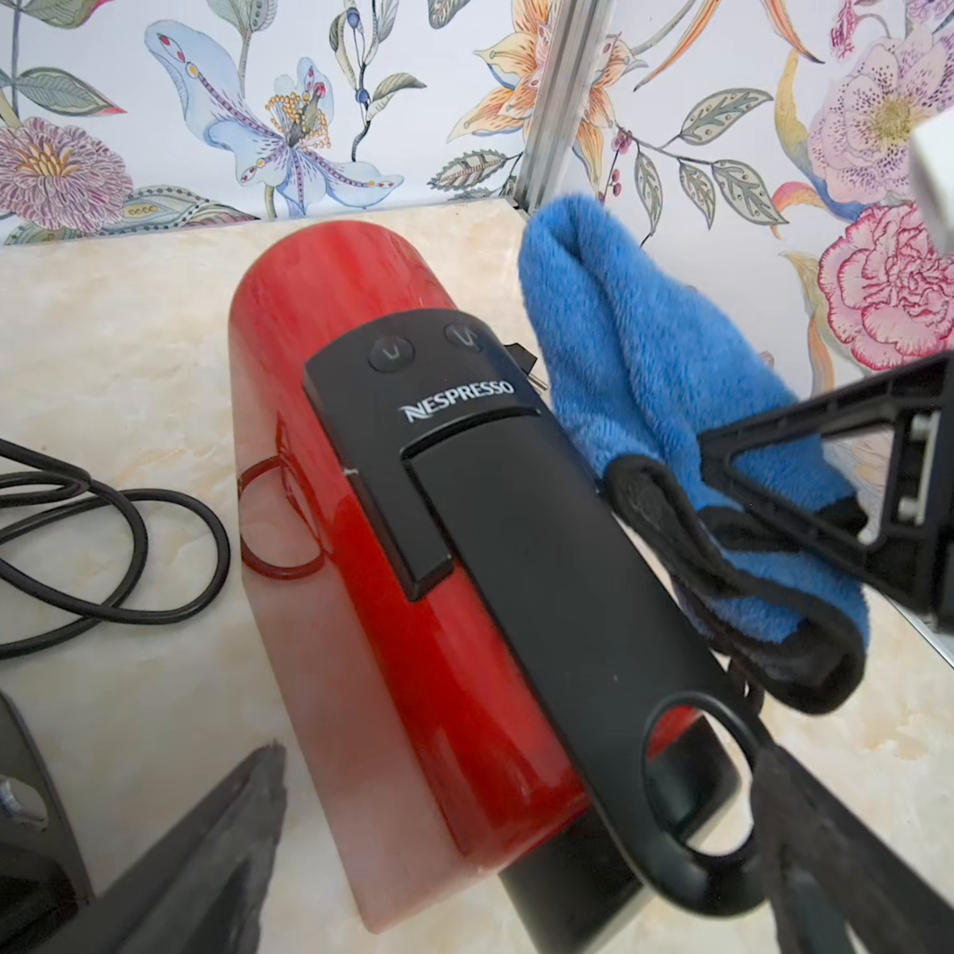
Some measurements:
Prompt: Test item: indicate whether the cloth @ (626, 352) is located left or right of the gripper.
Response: Right.

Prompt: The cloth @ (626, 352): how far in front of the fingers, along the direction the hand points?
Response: 4.7 in.

